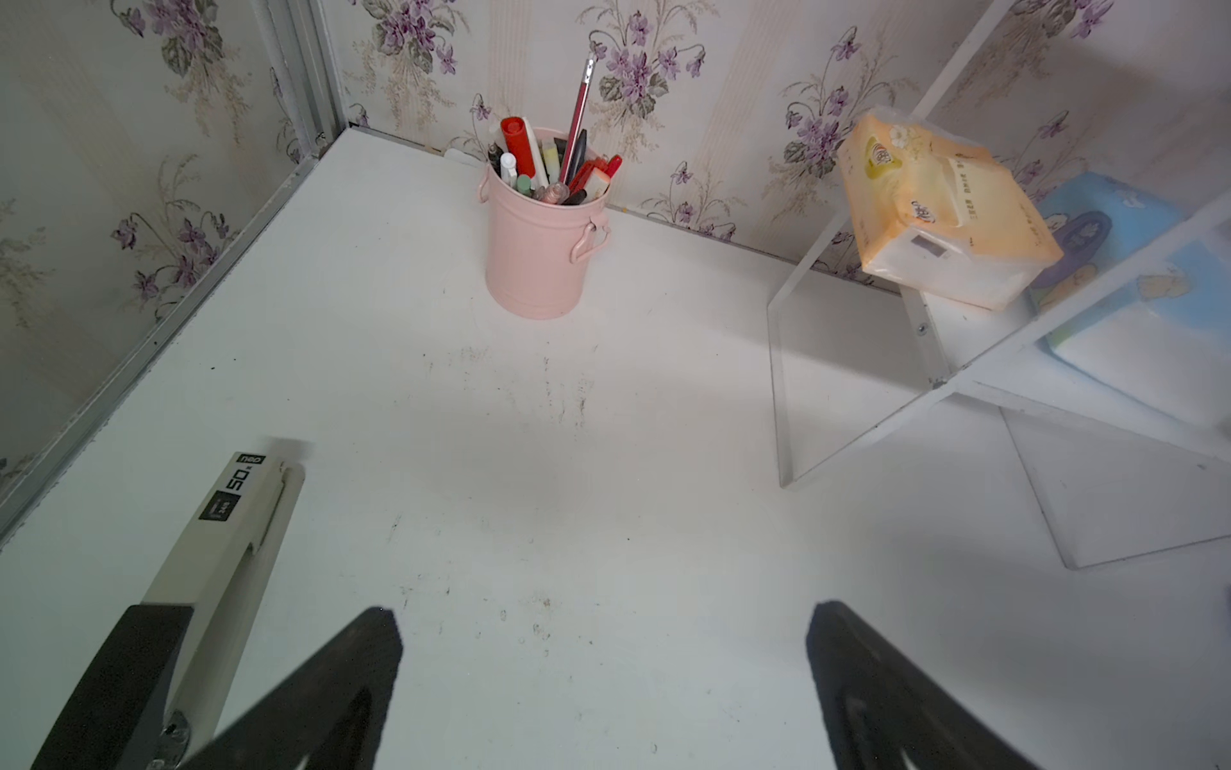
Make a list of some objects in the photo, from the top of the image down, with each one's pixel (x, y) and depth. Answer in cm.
orange tissue pack: [933, 211]; 25.0 cm
pink bucket: [540, 253]; 33.6 cm
white shelf rack: [998, 359]; 21.5 cm
stapler: [154, 693]; 18.1 cm

